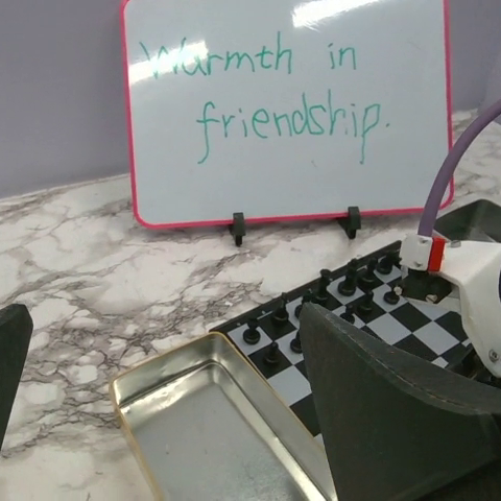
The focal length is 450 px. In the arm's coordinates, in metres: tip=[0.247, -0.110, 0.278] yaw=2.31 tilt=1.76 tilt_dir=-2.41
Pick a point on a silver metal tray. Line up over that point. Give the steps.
Silver metal tray: at (222, 444)
Spot straight below the gripper: below the image
Gap right in the image ≈ 0.034 m
Gap up in the image ≈ 0.092 m
Image right, in the arm's axes = (cos(yaw), sin(yaw)) = (cos(2.31), sin(2.31)) = (-0.674, 0.739)
Image up, in the arm's axes = (-sin(yaw), cos(yaw)) = (-0.739, -0.674)
Move = gap right × image right + gap up × image up = 0.034 × (-0.674, 0.739) + 0.092 × (-0.739, -0.674) = (-0.091, -0.037) m
Goal = tip + move = (0.247, -0.110) + (-0.091, -0.037) = (0.156, -0.147) m
Length of the move = √((-0.091)² + (-0.037)²) = 0.098 m
Lined up to begin with (within 0.02 m)? 0.098 ≥ 0.02, so no
